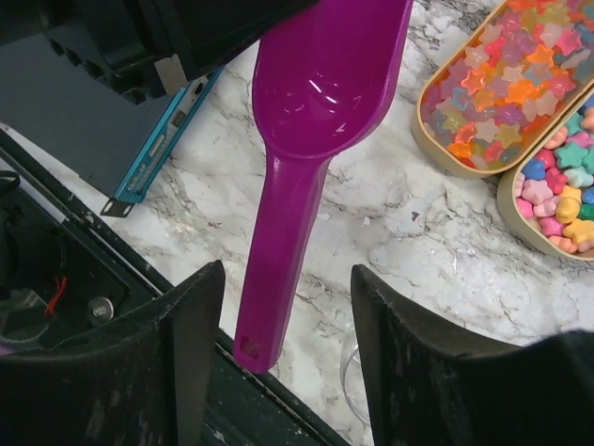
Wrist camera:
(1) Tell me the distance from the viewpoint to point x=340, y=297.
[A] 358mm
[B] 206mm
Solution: A
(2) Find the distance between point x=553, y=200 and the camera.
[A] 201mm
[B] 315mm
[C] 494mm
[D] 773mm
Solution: B
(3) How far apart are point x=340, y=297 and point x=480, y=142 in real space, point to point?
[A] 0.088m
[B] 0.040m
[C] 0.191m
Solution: C
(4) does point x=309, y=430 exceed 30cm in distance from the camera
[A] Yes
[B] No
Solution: A
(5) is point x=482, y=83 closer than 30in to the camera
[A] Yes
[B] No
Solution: A
